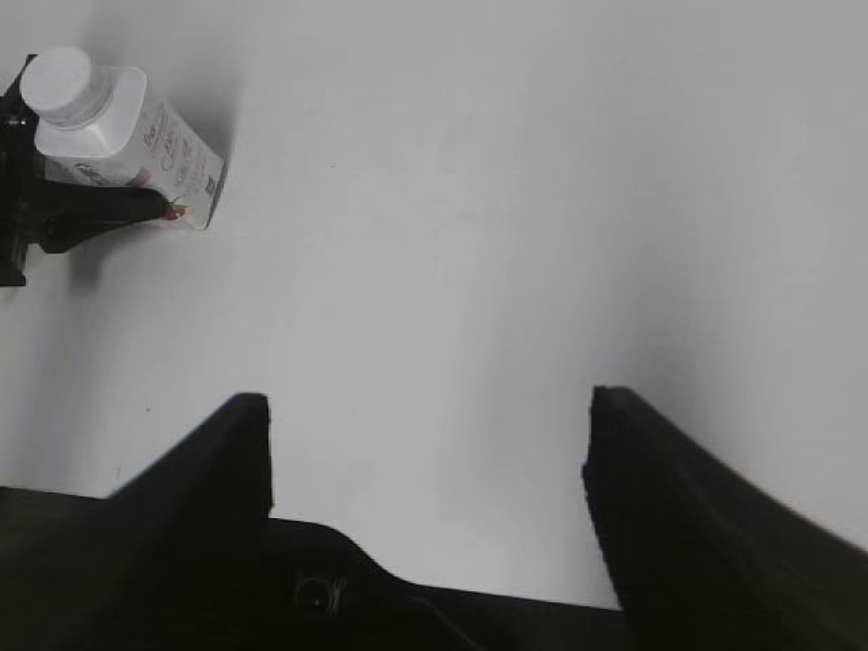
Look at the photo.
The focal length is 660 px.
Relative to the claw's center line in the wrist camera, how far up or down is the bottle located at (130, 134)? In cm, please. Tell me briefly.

Go 0.5 cm up.

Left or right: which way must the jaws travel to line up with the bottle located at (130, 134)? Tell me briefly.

My answer: left.

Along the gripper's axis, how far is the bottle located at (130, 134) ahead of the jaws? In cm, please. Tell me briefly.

The bottle located at (130, 134): 26.9 cm.

